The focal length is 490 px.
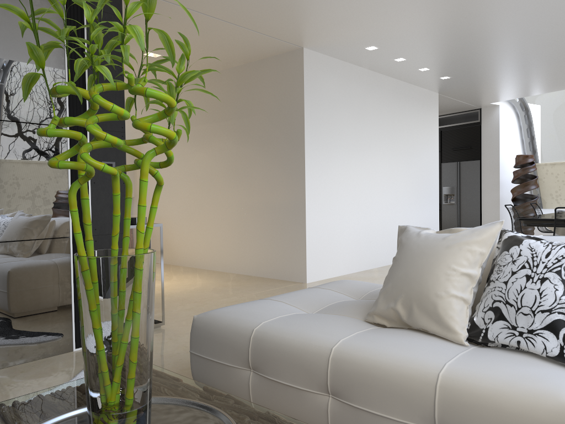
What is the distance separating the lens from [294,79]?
6100 mm

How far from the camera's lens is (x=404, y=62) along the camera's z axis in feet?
22.0

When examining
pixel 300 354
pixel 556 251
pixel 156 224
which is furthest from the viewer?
pixel 156 224

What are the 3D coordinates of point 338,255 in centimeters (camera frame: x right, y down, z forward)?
(75, 59, 658)

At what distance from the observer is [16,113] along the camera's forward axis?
319cm

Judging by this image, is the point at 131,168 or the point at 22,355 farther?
the point at 22,355

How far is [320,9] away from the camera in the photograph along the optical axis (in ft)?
15.7

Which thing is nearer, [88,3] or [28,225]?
[28,225]

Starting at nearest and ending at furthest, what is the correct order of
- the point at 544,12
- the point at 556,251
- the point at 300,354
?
the point at 556,251
the point at 300,354
the point at 544,12

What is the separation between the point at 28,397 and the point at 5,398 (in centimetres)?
130

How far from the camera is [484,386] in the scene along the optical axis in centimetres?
160

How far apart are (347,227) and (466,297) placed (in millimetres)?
4724

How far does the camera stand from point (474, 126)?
34.7 feet

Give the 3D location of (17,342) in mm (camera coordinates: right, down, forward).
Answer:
(-1734, 855, 3206)

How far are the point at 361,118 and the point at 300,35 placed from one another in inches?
71.1

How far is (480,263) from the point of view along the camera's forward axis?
2.07m

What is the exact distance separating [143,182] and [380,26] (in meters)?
4.72

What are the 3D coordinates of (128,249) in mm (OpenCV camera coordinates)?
(-426, 103, 1352)

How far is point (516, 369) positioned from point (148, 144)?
24.7ft

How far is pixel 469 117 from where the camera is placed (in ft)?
38.1

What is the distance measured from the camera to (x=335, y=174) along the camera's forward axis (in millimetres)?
6509

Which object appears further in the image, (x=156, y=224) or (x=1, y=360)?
(x=156, y=224)

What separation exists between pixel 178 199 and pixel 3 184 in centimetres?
467
